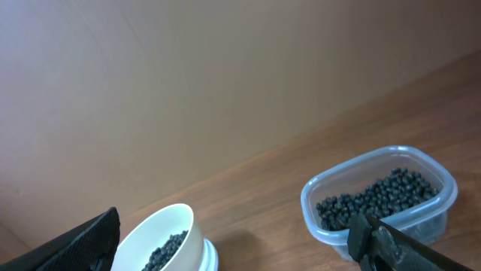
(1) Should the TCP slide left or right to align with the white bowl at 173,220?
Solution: left
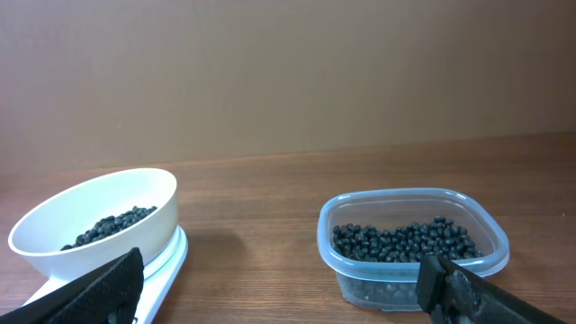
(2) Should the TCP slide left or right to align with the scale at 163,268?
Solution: left
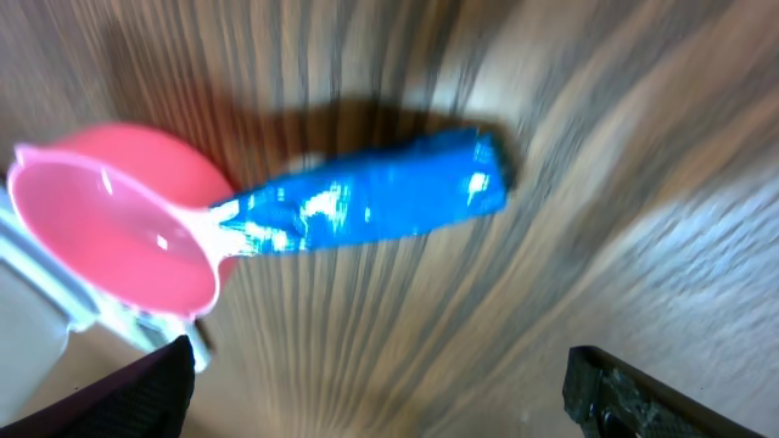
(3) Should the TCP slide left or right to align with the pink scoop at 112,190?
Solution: left
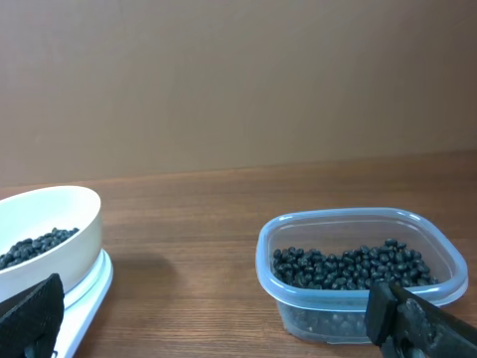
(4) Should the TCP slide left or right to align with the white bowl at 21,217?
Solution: left
